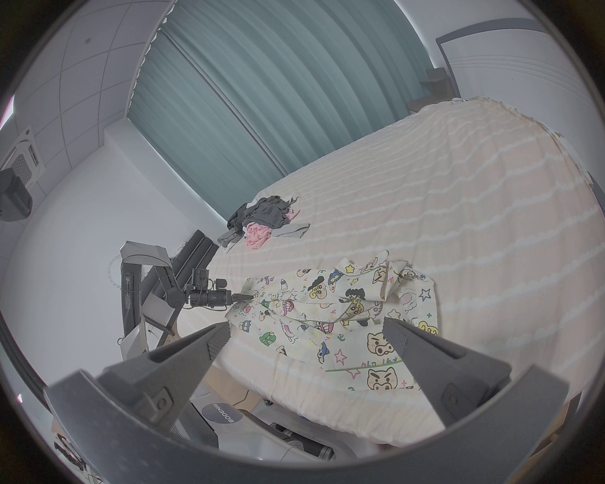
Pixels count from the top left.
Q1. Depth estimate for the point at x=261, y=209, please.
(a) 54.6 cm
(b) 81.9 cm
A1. b

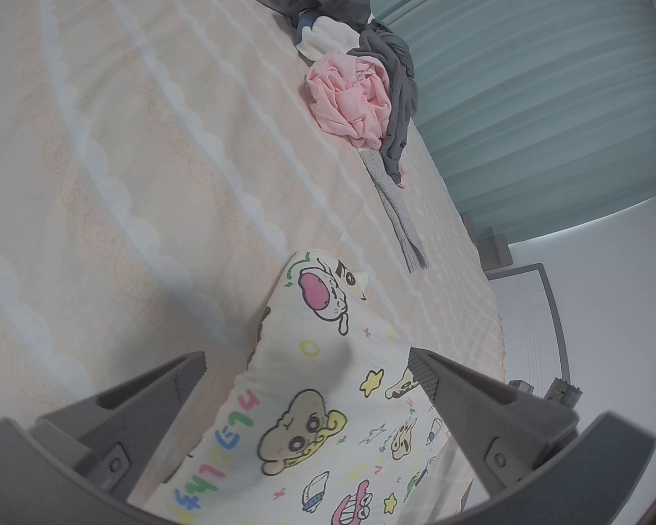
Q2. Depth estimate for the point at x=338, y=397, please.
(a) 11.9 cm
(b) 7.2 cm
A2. a

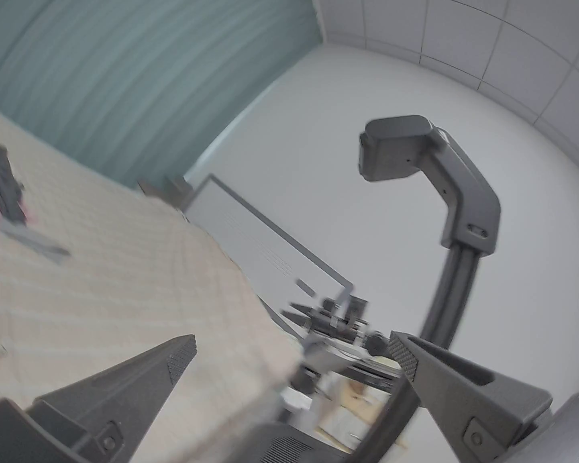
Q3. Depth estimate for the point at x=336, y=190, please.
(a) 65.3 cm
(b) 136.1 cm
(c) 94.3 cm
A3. b

